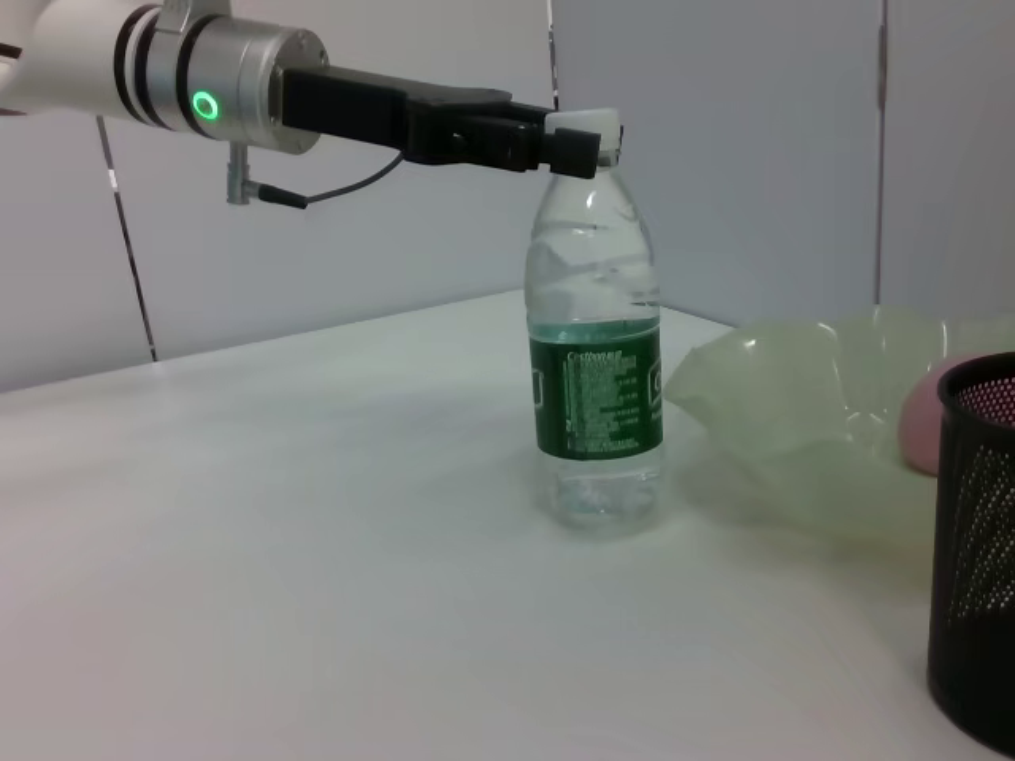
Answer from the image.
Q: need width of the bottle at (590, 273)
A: 2.3 in
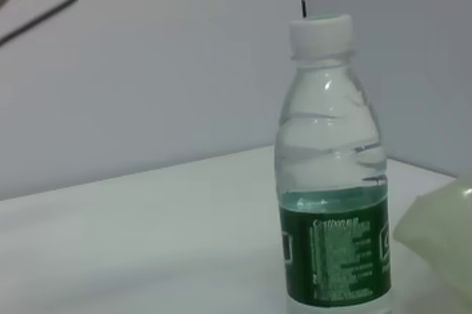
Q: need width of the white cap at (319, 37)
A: 0.8 in
